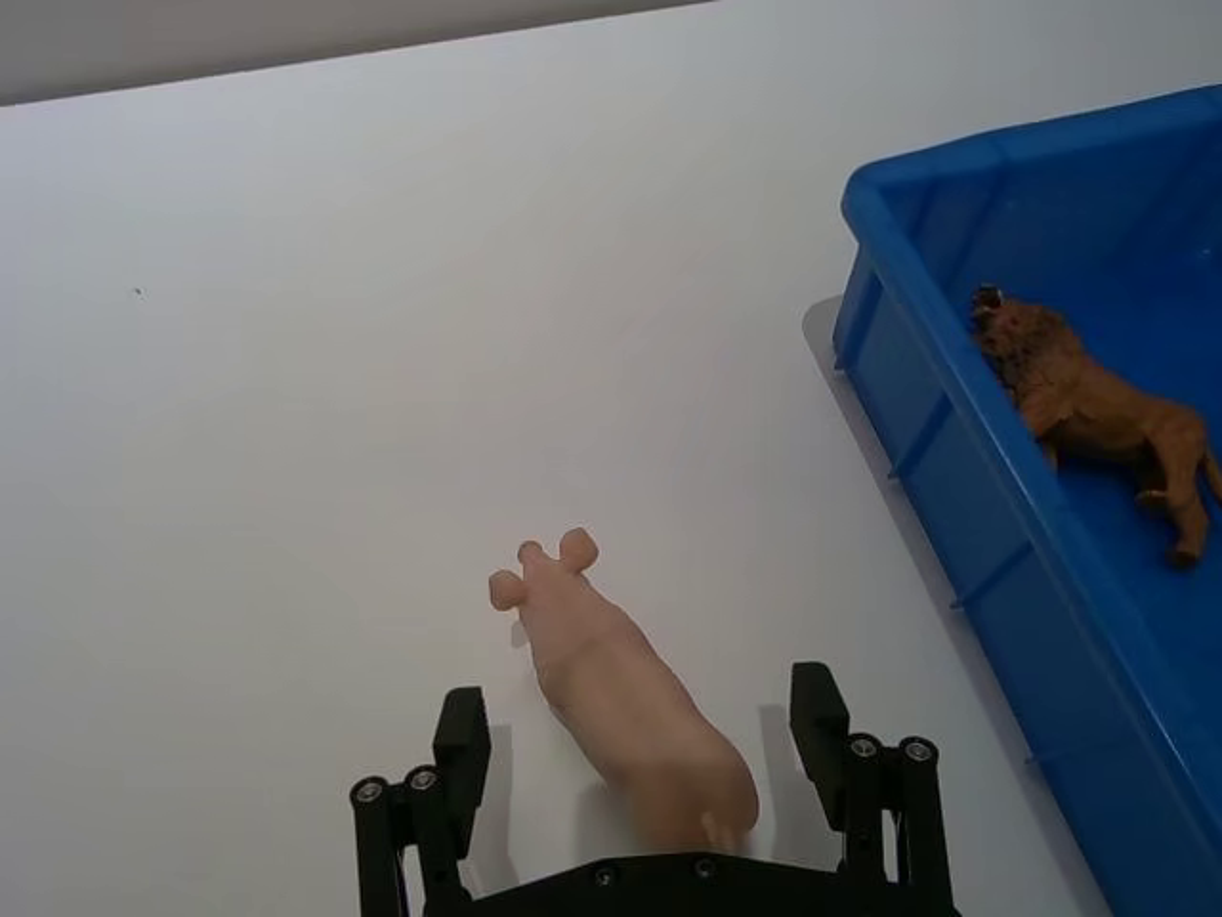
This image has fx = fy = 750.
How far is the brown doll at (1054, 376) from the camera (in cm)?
23.0
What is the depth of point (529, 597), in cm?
20.7
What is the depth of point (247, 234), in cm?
25.5
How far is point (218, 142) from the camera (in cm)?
27.0
